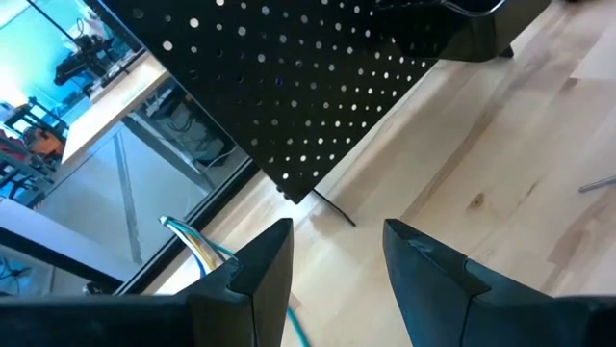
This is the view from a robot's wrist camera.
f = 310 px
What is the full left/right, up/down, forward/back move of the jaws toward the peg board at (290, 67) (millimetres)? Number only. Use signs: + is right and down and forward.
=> (-29, -52, +192)
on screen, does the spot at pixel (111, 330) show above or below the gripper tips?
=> below
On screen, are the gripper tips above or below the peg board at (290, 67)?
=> below
